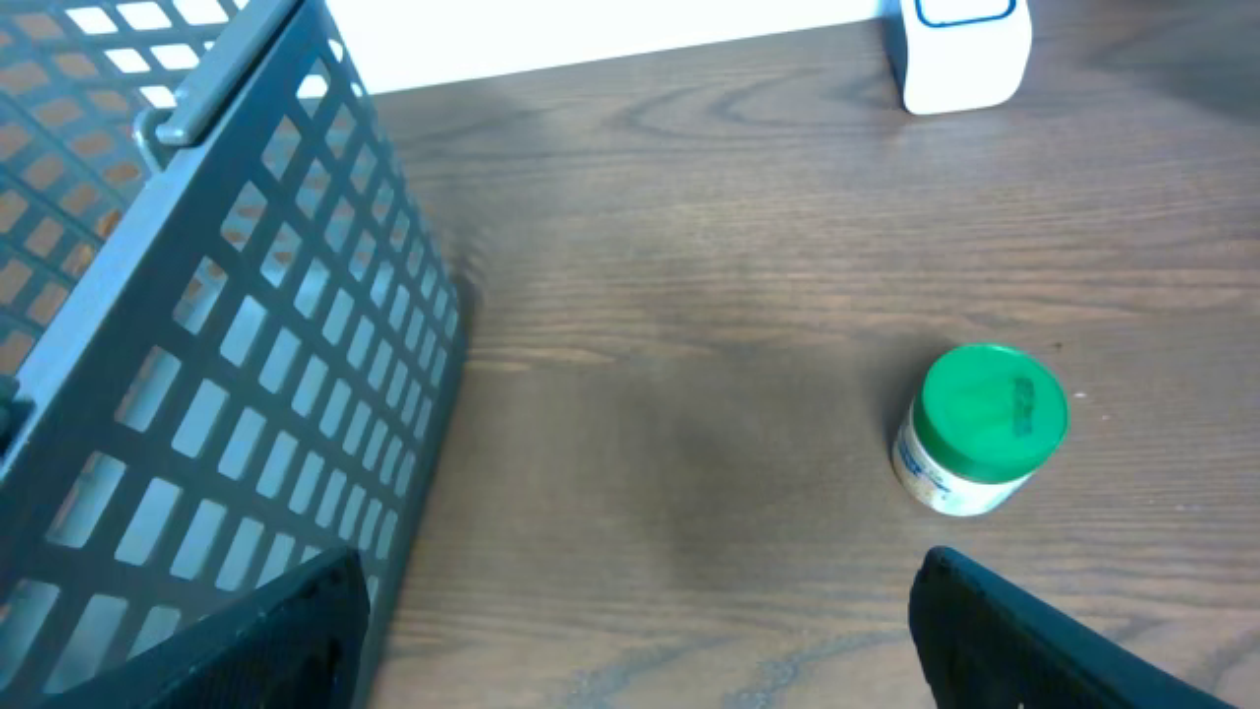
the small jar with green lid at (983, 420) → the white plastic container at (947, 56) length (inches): 12
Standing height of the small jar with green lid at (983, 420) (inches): 4
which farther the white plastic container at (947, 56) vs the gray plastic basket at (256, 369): white plastic container
